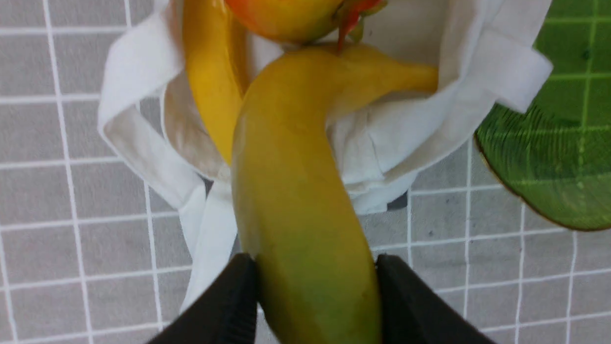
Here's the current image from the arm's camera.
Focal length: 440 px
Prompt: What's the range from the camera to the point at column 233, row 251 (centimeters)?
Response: 29.3 cm.

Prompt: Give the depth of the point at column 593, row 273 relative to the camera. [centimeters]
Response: 38.1 cm.

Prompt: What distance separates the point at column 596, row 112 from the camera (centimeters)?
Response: 35.3 cm.

